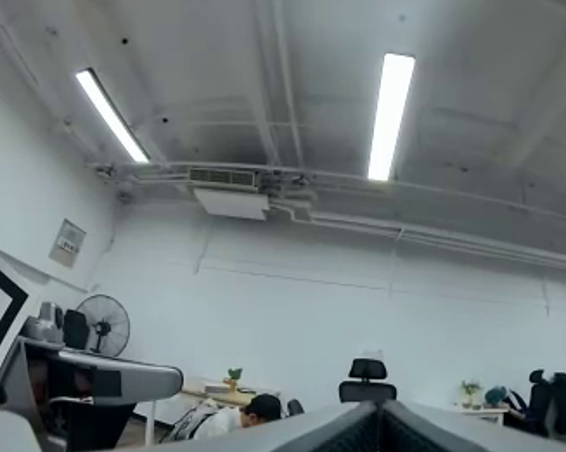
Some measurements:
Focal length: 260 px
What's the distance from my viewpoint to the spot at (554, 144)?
roughly 197.0 cm
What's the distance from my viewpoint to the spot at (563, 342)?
roughly 192.5 cm
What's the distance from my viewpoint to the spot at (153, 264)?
roughly 389.6 cm
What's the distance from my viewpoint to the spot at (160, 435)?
roughly 259.3 cm
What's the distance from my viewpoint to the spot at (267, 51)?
roughly 238.2 cm
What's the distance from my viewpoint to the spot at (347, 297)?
roughly 302.8 cm
